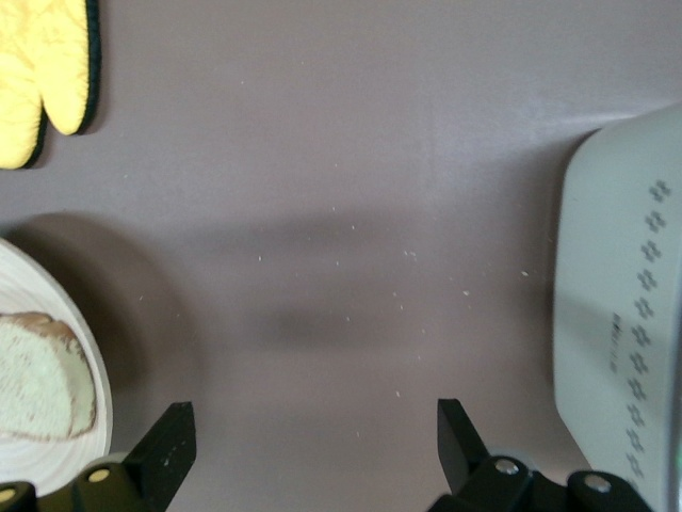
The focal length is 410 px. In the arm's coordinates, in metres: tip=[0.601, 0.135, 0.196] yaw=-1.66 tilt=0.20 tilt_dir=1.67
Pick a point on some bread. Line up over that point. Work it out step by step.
Bread: pixel (46, 378)
Spot straight below the gripper: (374, 291)
Error right in the image ≈ -0.288 m
Error up in the image ≈ -0.076 m
Image right, in the arm's axes = (cos(yaw), sin(yaw)) = (cos(-1.66), sin(-1.66)) = (-0.089, -0.996)
Image up, in the arm's axes = (-sin(yaw), cos(yaw)) = (0.996, -0.089)
Move = error right × image right + error up × image up = -0.288 × (-0.089, -0.996) + (-0.076) × (0.996, -0.089) = (-0.050, 0.294) m
Goal = tip + move = (0.601, 0.135) + (-0.050, 0.294) = (0.551, 0.429) m
Distance to move = √((-0.050)² + 0.294²) = 0.298 m
Lined up already (within 0.02 m)? 0.298 ≥ 0.02, so no
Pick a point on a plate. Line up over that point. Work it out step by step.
Plate: pixel (48, 464)
Spot straight below the gripper: (374, 291)
Error right in the image ≈ -0.330 m
Error up in the image ≈ -0.185 m
Image right, in the arm's axes = (cos(yaw), sin(yaw)) = (cos(-1.66), sin(-1.66)) = (-0.089, -0.996)
Image up, in the arm's axes = (-sin(yaw), cos(yaw)) = (0.996, -0.089)
Move = error right × image right + error up × image up = -0.330 × (-0.089, -0.996) + (-0.185) × (0.996, -0.089) = (-0.155, 0.345) m
Goal = tip + move = (0.601, 0.135) + (-0.155, 0.345) = (0.446, 0.480) m
Distance to move = √((-0.155)² + 0.345²) = 0.378 m
Lined up already (within 0.02 m)? 0.378 ≥ 0.02, so no
